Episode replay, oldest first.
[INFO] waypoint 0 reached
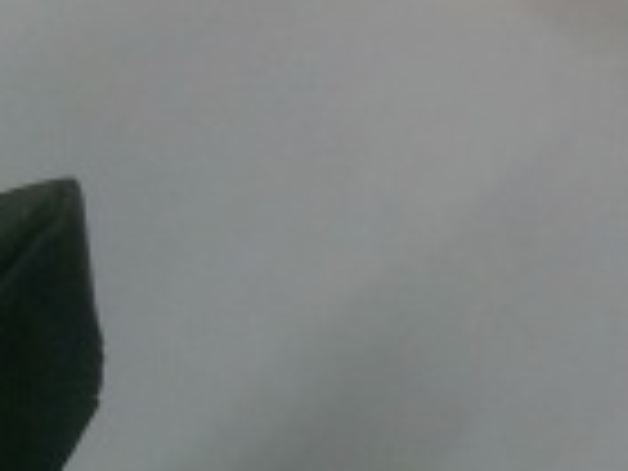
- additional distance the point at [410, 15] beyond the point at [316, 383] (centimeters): 4.8
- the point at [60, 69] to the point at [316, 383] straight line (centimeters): 8.0
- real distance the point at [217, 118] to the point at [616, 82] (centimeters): 8.6
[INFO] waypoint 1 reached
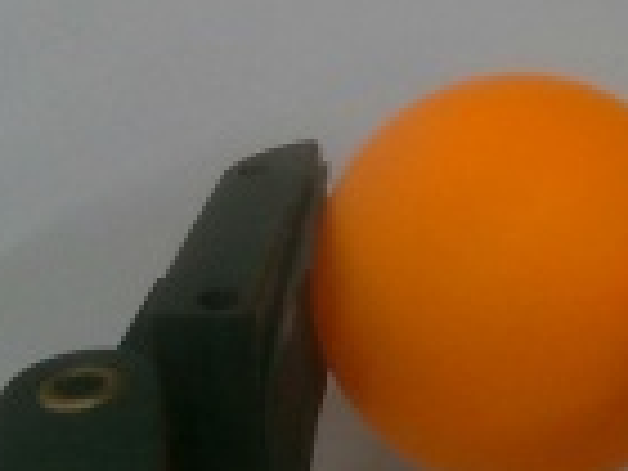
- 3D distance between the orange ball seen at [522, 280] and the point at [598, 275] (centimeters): 0.6
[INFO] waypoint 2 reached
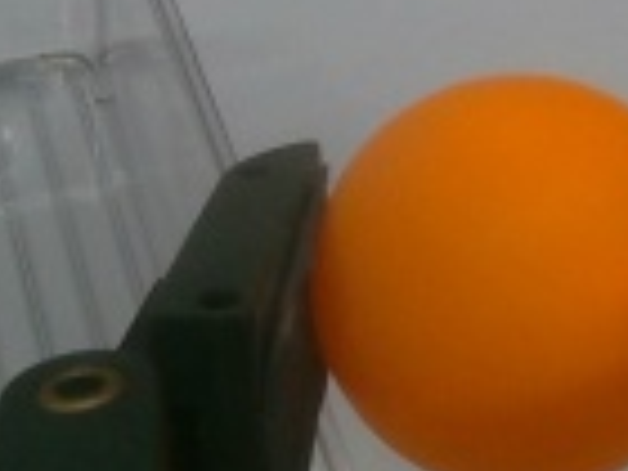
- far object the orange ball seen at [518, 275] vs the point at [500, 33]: point at [500, 33]
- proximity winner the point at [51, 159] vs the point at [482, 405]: point at [482, 405]
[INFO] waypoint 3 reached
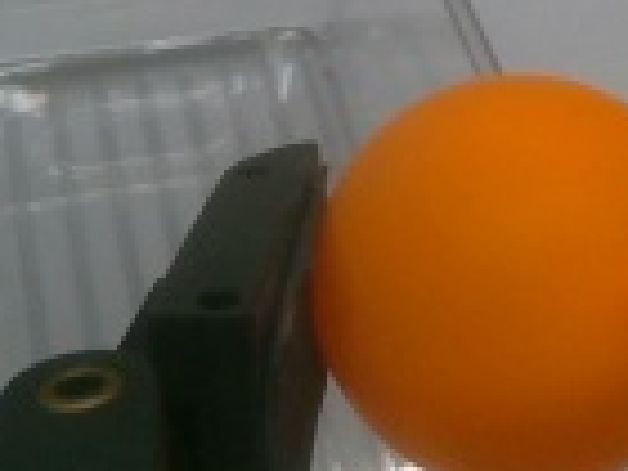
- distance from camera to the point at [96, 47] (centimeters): 24.0
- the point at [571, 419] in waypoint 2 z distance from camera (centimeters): 7.8
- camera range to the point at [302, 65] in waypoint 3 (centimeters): 24.5
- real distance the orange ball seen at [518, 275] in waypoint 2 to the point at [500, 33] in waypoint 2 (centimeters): 19.6
